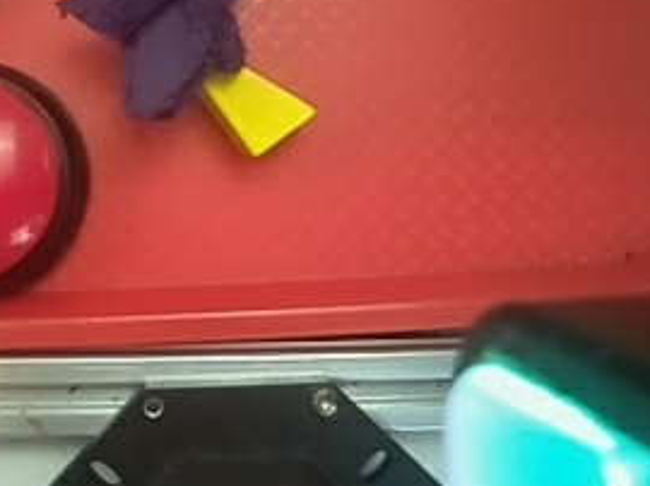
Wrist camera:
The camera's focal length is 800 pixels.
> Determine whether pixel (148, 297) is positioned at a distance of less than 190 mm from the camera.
No.
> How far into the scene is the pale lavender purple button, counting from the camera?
This photo doesn't show any pale lavender purple button.
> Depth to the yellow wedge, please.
267 mm.
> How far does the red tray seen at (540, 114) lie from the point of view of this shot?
319 mm.
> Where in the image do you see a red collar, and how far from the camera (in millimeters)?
I don't see the red collar anywhere in the frame.
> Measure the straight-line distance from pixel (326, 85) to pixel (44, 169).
110 mm.
